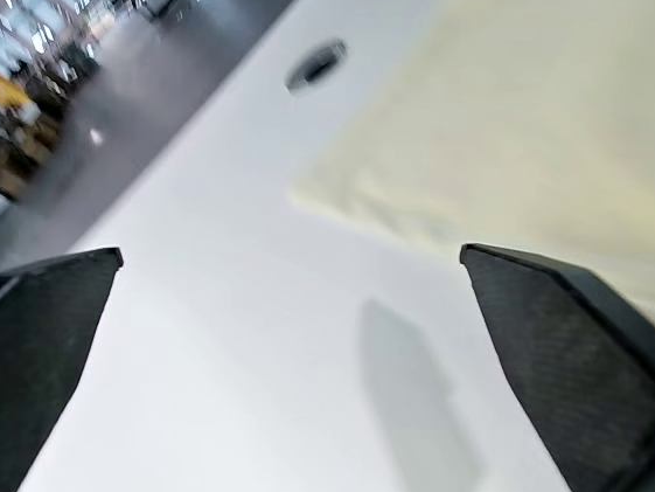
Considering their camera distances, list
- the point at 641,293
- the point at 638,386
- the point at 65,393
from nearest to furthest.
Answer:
the point at 638,386 < the point at 65,393 < the point at 641,293

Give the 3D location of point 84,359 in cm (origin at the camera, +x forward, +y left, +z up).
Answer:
(8.1, 5.7, -2.6)

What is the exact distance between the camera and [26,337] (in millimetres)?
62

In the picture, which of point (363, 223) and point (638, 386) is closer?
point (638, 386)

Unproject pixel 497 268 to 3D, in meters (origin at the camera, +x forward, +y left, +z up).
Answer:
(0.083, -0.039, -0.005)

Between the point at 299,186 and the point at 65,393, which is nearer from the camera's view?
the point at 65,393

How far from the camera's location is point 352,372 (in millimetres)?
155

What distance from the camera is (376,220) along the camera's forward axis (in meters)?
0.197

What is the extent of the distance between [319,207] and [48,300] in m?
0.173

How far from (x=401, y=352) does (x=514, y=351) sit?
0.240 feet

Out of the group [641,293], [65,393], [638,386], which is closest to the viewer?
[638,386]

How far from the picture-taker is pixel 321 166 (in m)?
0.255

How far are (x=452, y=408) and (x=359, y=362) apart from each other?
0.043 metres

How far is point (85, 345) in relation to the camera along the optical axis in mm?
81

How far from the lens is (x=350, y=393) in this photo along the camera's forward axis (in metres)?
0.150

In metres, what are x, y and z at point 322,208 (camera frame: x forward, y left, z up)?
(0.228, 0.003, 0.024)

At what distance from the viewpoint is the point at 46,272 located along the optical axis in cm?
6.9

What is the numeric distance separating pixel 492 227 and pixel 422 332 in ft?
0.181

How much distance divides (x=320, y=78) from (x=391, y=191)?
186mm

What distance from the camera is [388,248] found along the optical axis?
18.1 cm

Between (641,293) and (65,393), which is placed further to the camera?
(641,293)

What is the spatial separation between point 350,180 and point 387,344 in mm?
114

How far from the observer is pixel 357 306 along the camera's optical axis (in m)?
0.172
